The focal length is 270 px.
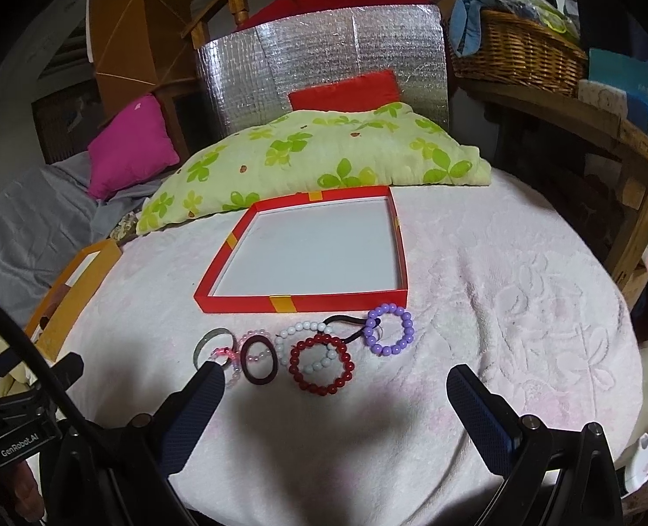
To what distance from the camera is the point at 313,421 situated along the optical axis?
8.16 inches

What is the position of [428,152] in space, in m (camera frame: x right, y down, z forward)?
(0.212, -0.232, 0.491)

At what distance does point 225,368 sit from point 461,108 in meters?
1.140

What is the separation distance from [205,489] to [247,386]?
120mm

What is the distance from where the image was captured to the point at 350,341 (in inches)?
10.37

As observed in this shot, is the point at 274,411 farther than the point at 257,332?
No

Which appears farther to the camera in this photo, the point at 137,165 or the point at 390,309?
the point at 137,165

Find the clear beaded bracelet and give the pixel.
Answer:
[235,373]

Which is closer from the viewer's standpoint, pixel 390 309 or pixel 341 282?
pixel 390 309

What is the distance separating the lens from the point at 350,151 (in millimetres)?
513

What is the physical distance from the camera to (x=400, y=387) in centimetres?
21.7

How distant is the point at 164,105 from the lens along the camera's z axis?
782 millimetres

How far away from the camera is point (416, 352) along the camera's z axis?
240 millimetres

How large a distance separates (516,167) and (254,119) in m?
1.137

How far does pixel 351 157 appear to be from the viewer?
51.4cm

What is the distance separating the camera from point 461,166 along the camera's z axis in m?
0.479

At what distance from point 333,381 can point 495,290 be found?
0.734 feet

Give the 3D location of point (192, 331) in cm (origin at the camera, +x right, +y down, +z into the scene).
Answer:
(-17.5, 8.8, 31.8)
